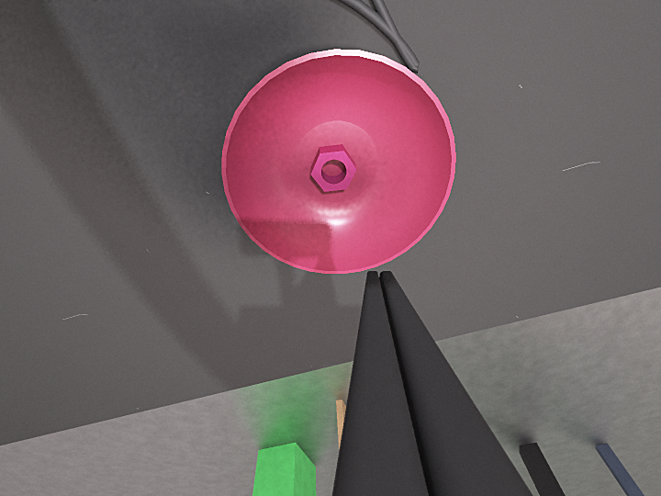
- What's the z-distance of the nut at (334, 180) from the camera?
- Approx. 26.8 cm.
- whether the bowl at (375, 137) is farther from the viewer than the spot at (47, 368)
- No.
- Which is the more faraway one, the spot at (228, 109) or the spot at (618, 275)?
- The spot at (618, 275).
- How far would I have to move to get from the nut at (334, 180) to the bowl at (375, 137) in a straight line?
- Approx. 4.7 cm.
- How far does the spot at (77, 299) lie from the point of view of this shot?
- Approx. 34.6 cm.
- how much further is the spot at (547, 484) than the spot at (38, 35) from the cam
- Approx. 162.2 cm.
